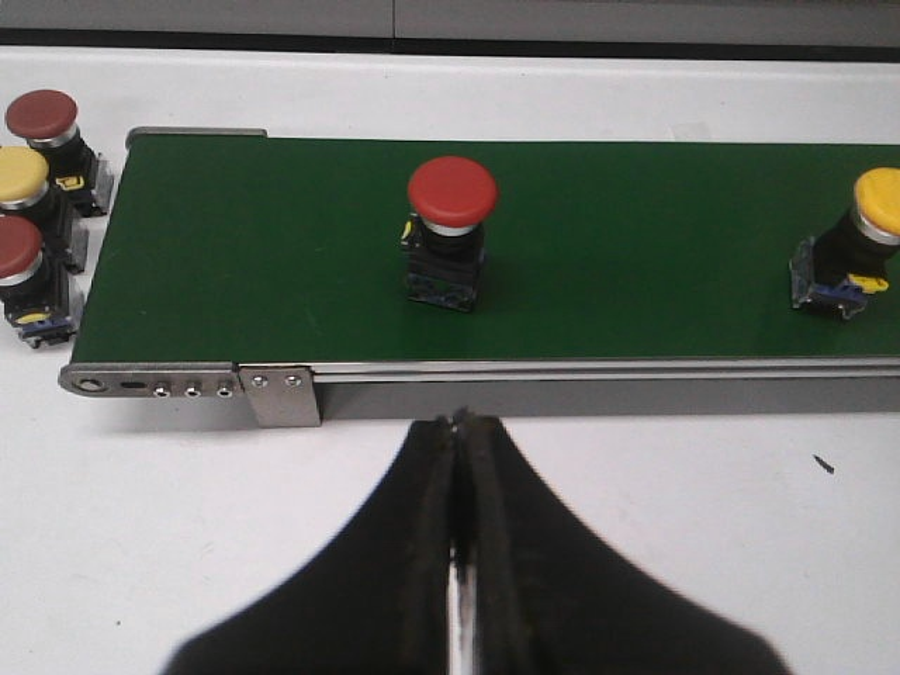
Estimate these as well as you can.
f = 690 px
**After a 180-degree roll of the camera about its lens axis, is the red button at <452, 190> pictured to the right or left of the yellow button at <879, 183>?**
right

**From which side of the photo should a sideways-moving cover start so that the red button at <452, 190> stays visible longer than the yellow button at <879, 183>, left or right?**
right

